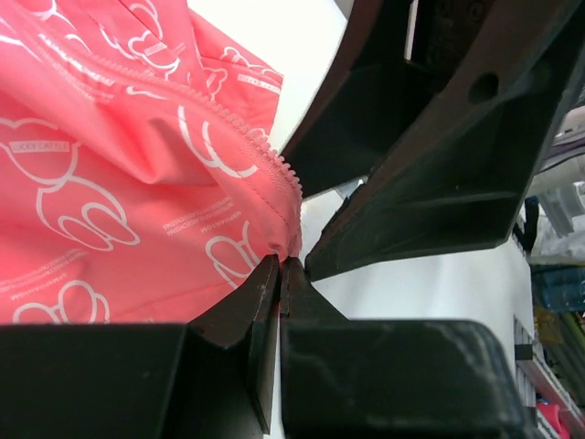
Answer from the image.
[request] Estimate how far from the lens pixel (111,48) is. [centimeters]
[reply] Looks like 22.6 cm.
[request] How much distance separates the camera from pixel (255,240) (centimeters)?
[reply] Roughly 14.8 cm from the viewpoint.
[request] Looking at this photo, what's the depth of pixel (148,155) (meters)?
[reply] Looks like 0.132 m.
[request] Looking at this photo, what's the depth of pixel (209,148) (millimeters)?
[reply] I'd say 126 mm.
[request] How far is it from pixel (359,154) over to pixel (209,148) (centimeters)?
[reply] Around 7.4 cm, point to point.
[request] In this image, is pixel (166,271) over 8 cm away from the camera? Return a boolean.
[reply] True
